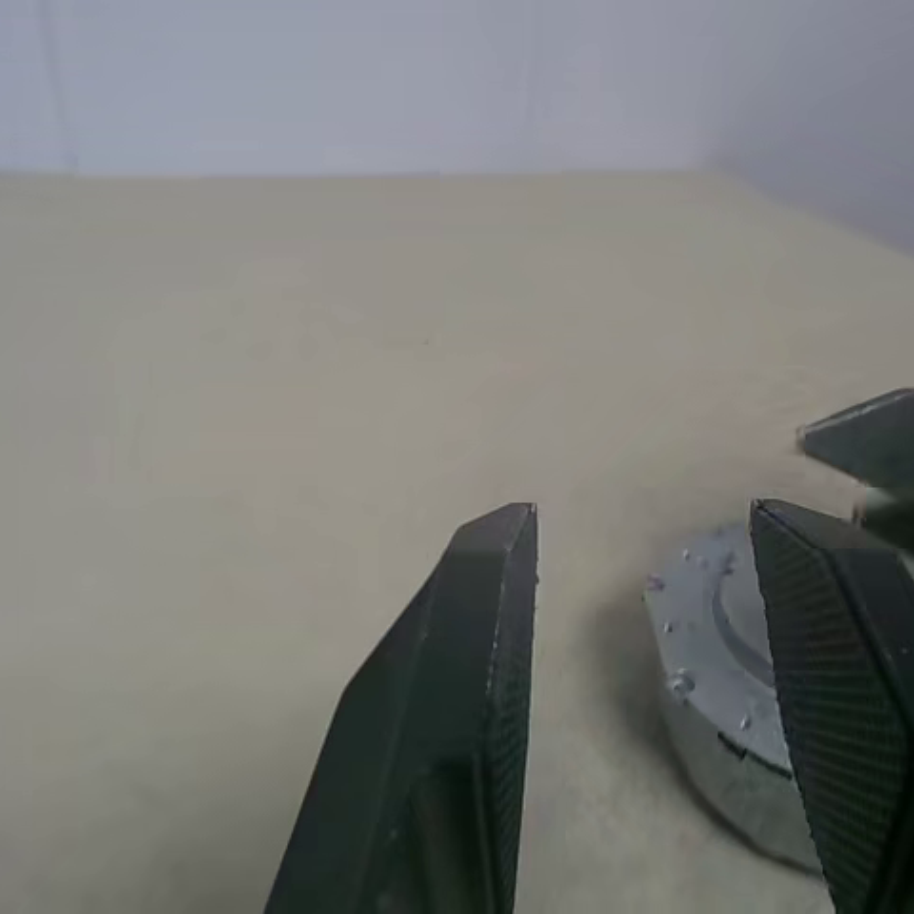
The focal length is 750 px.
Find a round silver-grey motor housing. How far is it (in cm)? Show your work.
Pixel: (703, 598)
Opposite edges: (688, 543), (754, 846)
Apparent span = sqrt((754 - 688)^2 + (846 - 543)^2) = 310 px
Physical span: about 7.5 cm
Depth = focal length * physical span / apparent span = 750 * 7.5 / 310 = 18.1 cm
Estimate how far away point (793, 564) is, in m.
0.087
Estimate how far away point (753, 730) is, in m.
0.158
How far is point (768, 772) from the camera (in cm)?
15.4
